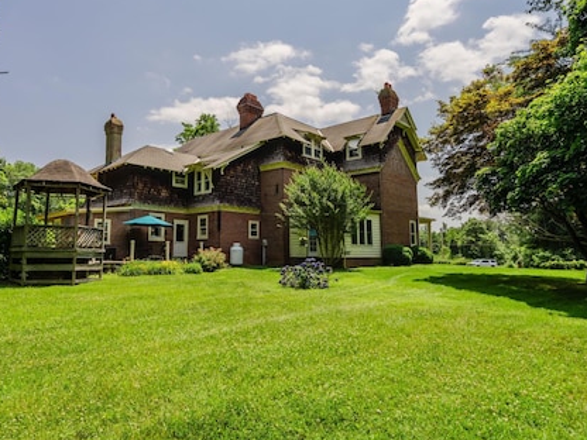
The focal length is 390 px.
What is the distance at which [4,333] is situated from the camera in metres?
6.20

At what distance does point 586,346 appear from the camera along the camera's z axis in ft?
22.4

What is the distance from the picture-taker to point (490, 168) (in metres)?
14.8

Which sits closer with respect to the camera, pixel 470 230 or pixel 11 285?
pixel 11 285

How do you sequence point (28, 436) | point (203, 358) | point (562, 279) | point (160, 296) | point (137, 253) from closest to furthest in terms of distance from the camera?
point (28, 436) → point (203, 358) → point (160, 296) → point (562, 279) → point (137, 253)

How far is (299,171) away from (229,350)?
64.1ft

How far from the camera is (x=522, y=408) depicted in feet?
14.2

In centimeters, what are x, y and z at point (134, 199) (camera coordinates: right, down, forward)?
(-921, -119, 2148)

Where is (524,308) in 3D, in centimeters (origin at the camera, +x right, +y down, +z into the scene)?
(551, 212, 1066)

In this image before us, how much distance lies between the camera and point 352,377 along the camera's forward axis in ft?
16.1

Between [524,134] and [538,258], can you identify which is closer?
[524,134]

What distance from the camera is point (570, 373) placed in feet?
18.0

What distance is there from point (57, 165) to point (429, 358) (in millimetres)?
14101

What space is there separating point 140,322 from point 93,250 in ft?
26.9

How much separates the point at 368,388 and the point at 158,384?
7.68 feet

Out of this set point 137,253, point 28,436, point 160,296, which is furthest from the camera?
point 137,253

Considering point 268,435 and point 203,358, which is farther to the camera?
point 203,358

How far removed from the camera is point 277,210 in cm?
2397

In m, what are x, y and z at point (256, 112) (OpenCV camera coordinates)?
(-2.97, -8.09, 28.87)

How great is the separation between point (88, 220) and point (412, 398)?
1584 cm

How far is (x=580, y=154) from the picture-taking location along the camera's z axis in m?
11.8

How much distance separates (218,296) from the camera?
34.4ft

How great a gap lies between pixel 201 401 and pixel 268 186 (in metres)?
20.7
